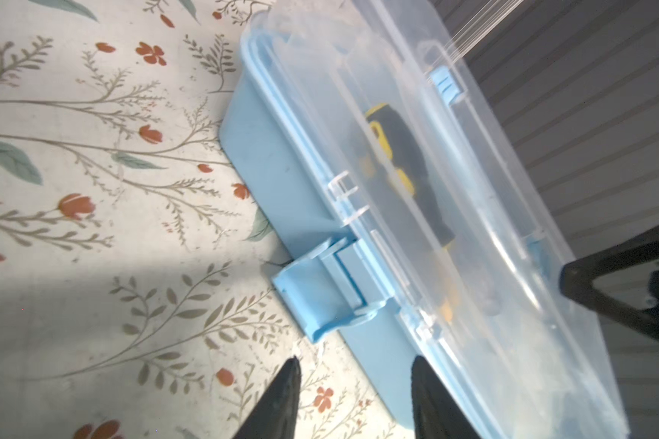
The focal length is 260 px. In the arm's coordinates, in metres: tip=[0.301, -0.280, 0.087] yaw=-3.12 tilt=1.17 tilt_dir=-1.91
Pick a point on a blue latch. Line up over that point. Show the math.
Blue latch: pixel (335, 288)
Going straight down, the gripper lands at: (266, 384)
Gap right in the picture ≈ 0.011 m
Gap up in the picture ≈ 0.041 m
Picture right, in the arm's axes = (cos(yaw), sin(yaw)) = (cos(-3.12), sin(-3.12)) = (-1.000, -0.022)
Picture up, in the arm's axes = (-sin(yaw), cos(yaw)) = (0.022, -1.000)
Move = gap right * picture right + gap up * picture up = 0.011 * (-1.000, -0.022) + 0.041 * (0.022, -1.000) = (-0.010, -0.041) m
New position = tip + move = (0.301, -0.280) + (-0.010, -0.041) = (0.291, -0.321) m
Distance to move = sqrt((-0.010)^2 + (-0.041)^2) = 0.042 m
Already lined up (within 0.02 m)? 0.042 >= 0.02, so no
